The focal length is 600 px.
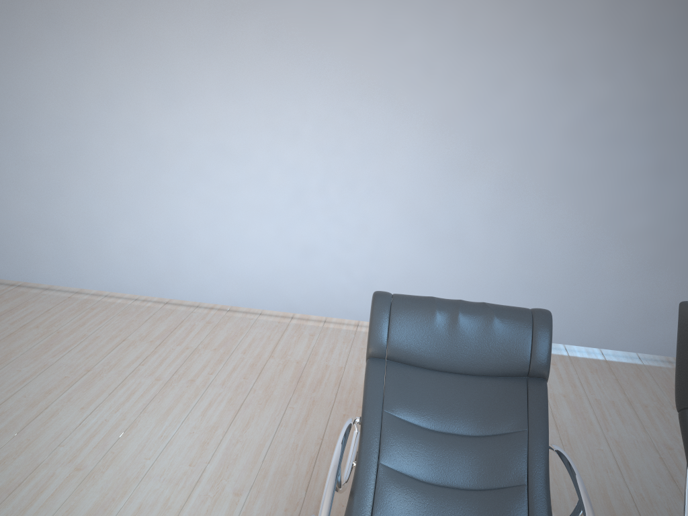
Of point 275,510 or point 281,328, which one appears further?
point 281,328

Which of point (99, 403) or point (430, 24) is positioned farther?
point (430, 24)

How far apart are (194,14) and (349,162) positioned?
1.40 m

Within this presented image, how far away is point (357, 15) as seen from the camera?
3.78m

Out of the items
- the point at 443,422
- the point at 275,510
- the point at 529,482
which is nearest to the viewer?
the point at 529,482

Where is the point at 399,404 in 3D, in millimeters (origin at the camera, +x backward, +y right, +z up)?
(-2269, 211, -557)

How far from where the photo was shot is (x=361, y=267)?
14.1 ft

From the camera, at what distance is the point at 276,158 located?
4.14 metres

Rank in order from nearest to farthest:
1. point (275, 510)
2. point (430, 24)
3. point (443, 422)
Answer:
point (443, 422) < point (275, 510) < point (430, 24)

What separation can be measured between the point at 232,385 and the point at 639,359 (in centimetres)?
281

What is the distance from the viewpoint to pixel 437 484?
6.92 feet

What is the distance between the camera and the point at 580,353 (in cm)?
420

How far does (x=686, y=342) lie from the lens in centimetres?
174

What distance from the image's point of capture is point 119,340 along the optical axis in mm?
3987

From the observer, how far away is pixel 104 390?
341cm

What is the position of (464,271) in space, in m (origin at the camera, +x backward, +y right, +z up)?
(-4.18, 0.85, -0.09)

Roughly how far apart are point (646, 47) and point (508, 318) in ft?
7.37

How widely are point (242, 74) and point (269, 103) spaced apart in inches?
10.3

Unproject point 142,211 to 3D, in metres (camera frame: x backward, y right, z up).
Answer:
(-4.41, -1.49, 0.34)

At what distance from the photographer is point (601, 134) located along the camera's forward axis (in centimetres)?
377

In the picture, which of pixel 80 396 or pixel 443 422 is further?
pixel 80 396

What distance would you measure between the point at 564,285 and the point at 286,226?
199 cm

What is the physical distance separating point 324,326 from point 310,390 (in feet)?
2.91
